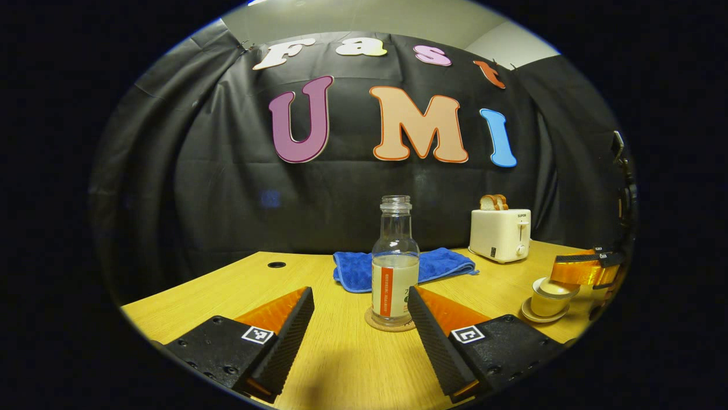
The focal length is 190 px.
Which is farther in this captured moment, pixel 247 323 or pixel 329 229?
pixel 329 229

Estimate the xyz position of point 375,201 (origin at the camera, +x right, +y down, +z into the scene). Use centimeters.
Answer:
(3.4, -1.3, 56.4)

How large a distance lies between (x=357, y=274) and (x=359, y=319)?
0.399 feet

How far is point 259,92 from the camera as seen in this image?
531 millimetres

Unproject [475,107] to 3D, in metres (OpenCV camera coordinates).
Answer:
(0.448, -0.448, 0.551)

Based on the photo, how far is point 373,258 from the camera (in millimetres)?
204

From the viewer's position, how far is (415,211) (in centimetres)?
57.1

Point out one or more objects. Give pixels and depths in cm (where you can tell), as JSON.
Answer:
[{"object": "round cork coaster", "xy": [377, 326], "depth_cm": 19.0}, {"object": "clear glass water bottle", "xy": [395, 261]}, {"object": "small cream teacup", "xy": [549, 296]}]

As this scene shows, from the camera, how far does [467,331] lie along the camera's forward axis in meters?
0.06

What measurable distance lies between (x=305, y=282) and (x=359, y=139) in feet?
1.56

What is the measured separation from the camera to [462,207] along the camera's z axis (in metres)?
0.56

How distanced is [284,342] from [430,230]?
1.869 feet

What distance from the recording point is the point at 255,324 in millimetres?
73

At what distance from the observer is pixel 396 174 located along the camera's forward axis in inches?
22.05

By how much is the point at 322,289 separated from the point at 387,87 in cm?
71.8

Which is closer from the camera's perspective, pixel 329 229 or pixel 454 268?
pixel 454 268

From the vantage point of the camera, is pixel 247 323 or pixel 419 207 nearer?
pixel 247 323

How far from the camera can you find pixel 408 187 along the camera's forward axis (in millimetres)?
564
